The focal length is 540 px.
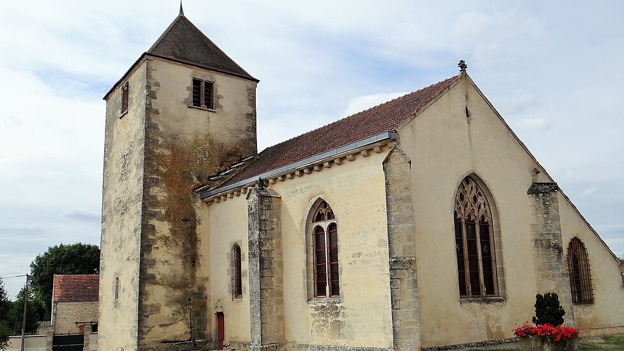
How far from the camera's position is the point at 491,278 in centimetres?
1493

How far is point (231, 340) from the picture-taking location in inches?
704

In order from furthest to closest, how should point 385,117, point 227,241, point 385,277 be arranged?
point 227,241 > point 385,117 > point 385,277

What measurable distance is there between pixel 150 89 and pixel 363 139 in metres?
9.78

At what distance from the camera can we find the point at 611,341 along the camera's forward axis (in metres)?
16.0

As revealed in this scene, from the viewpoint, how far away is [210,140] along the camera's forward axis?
2084 centimetres

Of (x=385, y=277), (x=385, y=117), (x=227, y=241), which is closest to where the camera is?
(x=385, y=277)

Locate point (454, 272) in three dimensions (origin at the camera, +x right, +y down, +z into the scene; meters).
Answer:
(3.68, 2.50, 13.76)

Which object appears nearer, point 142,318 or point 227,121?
point 142,318

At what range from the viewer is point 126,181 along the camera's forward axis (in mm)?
20165

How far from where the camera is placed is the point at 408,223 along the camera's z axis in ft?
41.0

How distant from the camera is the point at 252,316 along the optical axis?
50.7ft

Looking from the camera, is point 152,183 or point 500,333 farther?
point 152,183

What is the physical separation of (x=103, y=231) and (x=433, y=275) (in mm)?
14166

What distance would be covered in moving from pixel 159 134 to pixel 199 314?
6.63 meters

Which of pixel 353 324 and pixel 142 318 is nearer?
pixel 353 324

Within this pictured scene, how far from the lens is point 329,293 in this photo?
14542 mm

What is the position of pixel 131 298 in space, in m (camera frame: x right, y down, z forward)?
(-6.16, 4.19, 18.32)

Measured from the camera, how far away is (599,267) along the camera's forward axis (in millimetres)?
18470

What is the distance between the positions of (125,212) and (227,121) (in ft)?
17.1

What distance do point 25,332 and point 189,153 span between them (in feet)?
133

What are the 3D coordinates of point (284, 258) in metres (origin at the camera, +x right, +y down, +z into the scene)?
(-0.81, 2.47, 15.96)

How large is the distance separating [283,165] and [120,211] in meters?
7.75
